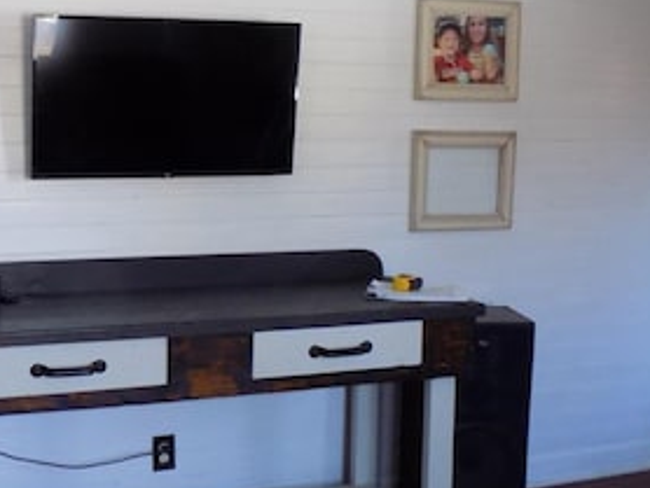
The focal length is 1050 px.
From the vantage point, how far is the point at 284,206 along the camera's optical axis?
143 inches

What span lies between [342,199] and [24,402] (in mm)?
1436

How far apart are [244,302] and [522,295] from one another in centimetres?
135

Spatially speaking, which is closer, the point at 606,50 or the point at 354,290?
the point at 354,290

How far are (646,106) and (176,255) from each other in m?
2.02

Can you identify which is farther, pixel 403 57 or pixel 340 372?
pixel 403 57

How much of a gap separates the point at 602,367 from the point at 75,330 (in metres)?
2.37

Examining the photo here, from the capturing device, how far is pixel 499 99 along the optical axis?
13.0 feet

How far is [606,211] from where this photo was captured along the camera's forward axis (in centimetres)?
428

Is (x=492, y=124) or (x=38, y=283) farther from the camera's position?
(x=492, y=124)

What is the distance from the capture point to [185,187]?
346cm

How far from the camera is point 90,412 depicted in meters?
3.41

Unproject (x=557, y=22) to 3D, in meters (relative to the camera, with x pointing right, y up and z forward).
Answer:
(0.86, 0.84, 4.07)

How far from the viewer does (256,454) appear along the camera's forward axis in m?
3.69

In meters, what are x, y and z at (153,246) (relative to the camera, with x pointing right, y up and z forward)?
(-0.57, -0.01, 3.44)

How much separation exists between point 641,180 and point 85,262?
7.47 feet

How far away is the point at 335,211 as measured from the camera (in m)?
3.72

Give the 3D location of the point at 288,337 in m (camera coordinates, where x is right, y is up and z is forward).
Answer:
(-0.11, -0.27, 3.04)

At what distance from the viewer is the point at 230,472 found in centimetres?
366

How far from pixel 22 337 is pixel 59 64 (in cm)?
90

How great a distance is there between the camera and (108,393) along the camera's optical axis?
2.84 metres
